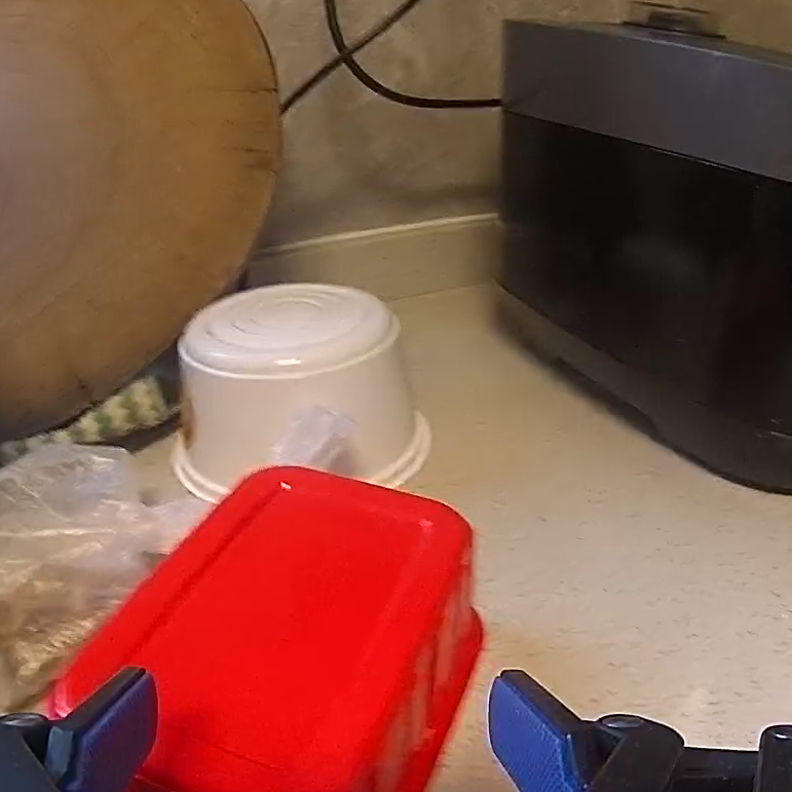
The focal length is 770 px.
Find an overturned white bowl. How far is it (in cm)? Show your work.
Pixel: (300, 404)
Endpoints: (182, 397), (406, 381)
Span in pixels = √((406 - 182)² + (397 - 381)²) = 225 px
True span ≈ 11.2 cm
Distance = focal length × true span / span in pixels = 770 × 11.2 / 225 = 38.3 cm
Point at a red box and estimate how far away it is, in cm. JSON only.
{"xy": [300, 630], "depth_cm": 20.6}
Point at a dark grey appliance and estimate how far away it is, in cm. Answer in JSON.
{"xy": [742, 260], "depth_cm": 31.4}
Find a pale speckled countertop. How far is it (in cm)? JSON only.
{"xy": [722, 588], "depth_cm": 30.7}
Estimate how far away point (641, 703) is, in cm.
26.2
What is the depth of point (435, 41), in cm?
52.1
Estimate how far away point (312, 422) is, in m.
0.352
